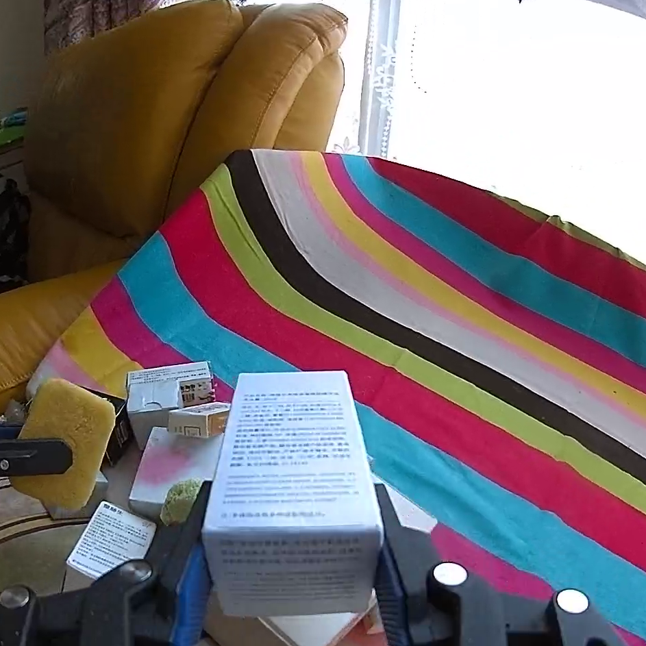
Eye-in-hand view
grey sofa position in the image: not in the image
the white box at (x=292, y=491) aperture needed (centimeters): 4.0
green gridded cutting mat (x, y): not in this picture
